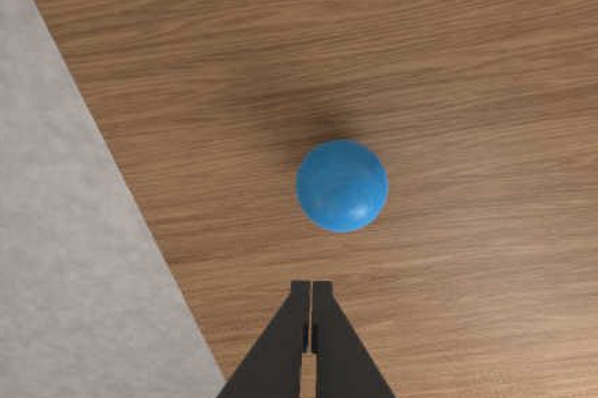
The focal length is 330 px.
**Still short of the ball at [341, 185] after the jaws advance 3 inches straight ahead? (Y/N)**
Y

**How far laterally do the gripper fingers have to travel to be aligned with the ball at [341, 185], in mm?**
16 millimetres to the right

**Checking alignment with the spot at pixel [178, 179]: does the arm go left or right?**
left

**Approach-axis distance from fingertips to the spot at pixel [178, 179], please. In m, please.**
0.153 metres

